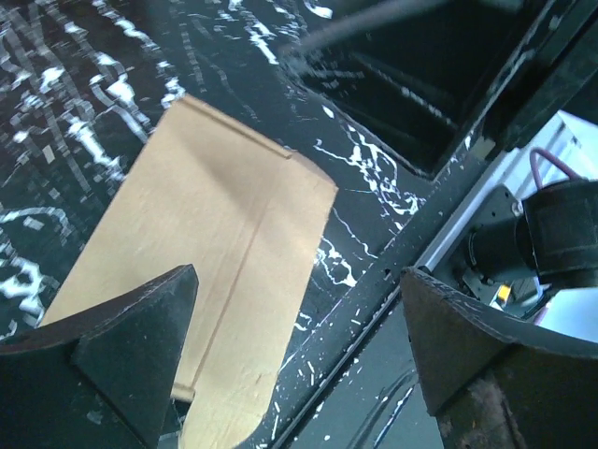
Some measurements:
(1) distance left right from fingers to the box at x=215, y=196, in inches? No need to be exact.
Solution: left 2 in
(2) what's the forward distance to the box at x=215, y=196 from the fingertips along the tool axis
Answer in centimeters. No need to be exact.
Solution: 9 cm
